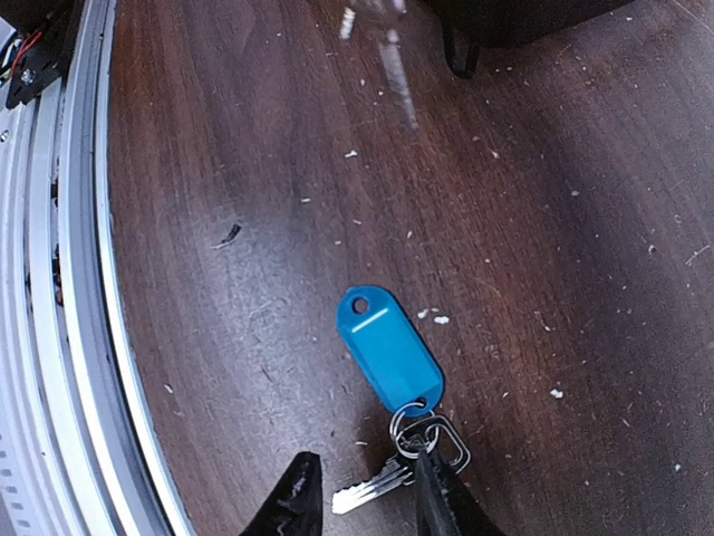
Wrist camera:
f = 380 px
From where the picture was taken, the silver key at column 397, row 471 is about 11.8 centimeters away.
A grasp on the blue tag at column 391, row 352 requires a jaw opening of about 2.2 centimeters.
The real-world length of the blue tag at column 391, row 352 comes to approximately 4.9 centimeters.
